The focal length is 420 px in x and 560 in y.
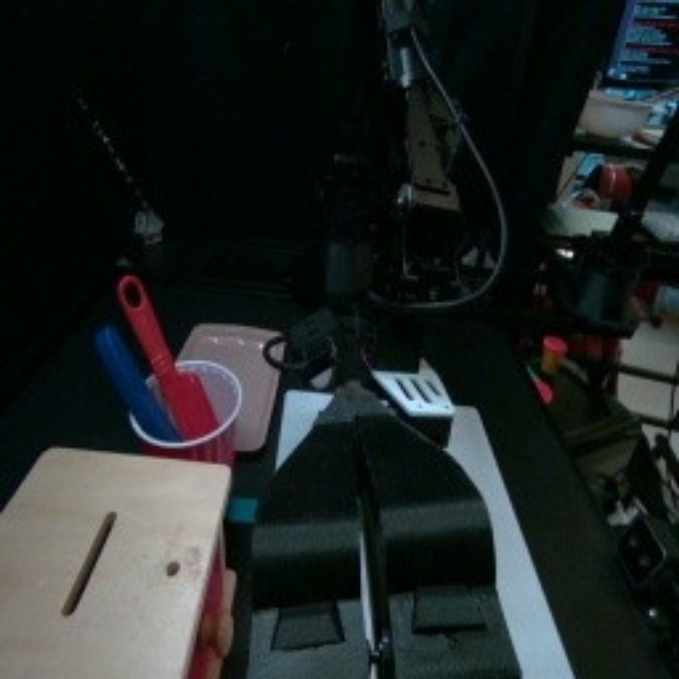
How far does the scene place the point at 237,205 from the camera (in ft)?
3.155

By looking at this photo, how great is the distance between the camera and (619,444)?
95.7cm

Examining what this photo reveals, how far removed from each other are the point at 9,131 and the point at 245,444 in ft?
1.542

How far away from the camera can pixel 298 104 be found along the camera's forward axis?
34.08 inches

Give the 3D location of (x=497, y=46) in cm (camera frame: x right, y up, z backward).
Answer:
(31.3, 44.4, -82.5)

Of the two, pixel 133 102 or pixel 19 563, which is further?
pixel 133 102

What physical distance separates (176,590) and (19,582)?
3.77 inches

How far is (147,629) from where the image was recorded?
242 millimetres

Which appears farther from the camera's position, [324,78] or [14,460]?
[324,78]

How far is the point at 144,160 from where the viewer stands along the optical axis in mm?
939

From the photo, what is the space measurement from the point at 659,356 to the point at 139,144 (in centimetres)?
281.3

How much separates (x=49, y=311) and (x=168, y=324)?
0.182 m

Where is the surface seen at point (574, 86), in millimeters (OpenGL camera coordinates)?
(457, 377, -806)

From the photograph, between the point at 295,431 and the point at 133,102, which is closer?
the point at 295,431

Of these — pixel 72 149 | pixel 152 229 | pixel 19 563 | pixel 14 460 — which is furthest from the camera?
pixel 152 229

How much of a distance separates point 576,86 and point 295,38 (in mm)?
558

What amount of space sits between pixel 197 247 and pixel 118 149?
21.2cm

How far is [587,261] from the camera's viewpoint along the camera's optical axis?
819mm

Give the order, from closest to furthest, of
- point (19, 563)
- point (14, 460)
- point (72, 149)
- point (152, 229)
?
point (19, 563) < point (14, 460) < point (72, 149) < point (152, 229)

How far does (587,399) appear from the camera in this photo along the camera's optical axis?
980mm

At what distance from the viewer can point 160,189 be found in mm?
955

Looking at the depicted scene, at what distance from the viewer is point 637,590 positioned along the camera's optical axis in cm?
40.8

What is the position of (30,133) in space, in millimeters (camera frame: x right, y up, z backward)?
(-461, 232, -611)
